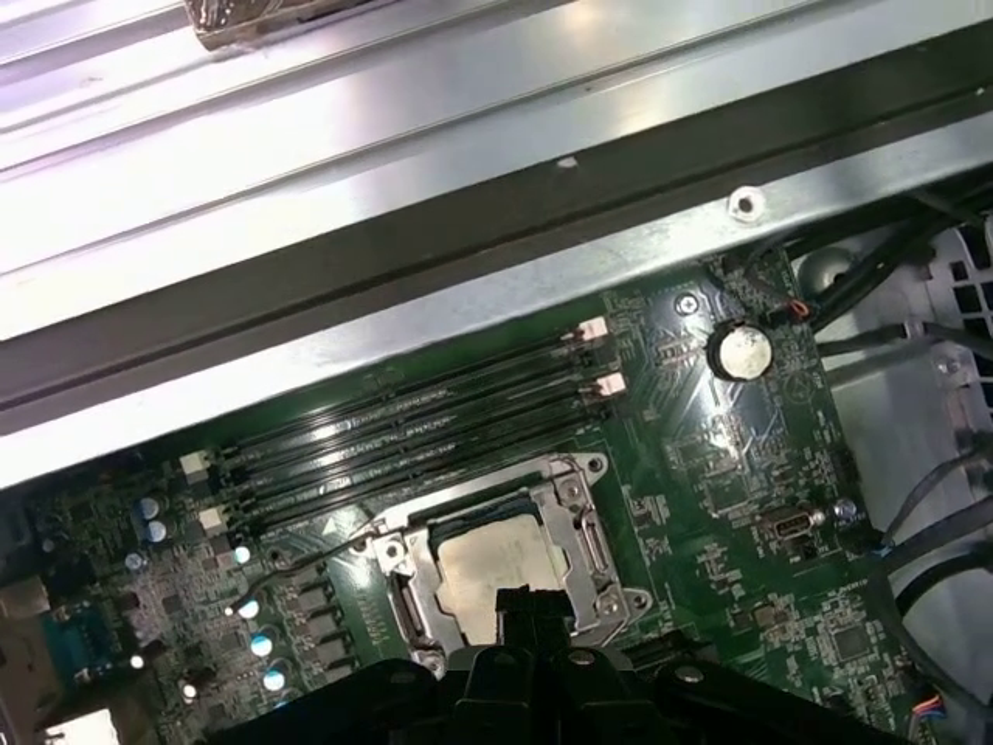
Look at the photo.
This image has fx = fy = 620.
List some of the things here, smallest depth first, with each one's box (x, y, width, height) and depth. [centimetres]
black cable: [880, 497, 113, 79], 18.5 cm
black cable: [714, 231, 97, 89], 22.1 cm
black cable: [911, 189, 74, 41], 22.4 cm
silver capacitor: [135, 497, 26, 23], 22.7 cm
silver capacitor: [146, 520, 22, 23], 22.7 cm
silver CPU processor: [363, 453, 289, 222], 23.0 cm
silver coin cell battery: [706, 321, 68, 61], 23.3 cm
black memory slot: [236, 337, 340, 113], 23.4 cm
black memory slot: [228, 357, 349, 119], 23.4 cm
black memory slot: [242, 374, 343, 126], 23.5 cm
black cable: [225, 534, 147, 81], 23.5 cm
black memory slot: [250, 408, 343, 127], 23.6 cm
black cable: [867, 565, 126, 157], 23.6 cm
black cable: [923, 323, 70, 39], 23.7 cm
green motherboard: [23, 253, 889, 492], 24.1 cm
black cable: [810, 185, 183, 147], 24.7 cm
black cable: [895, 543, 98, 73], 25.1 cm
black cable: [818, 324, 90, 33], 25.7 cm

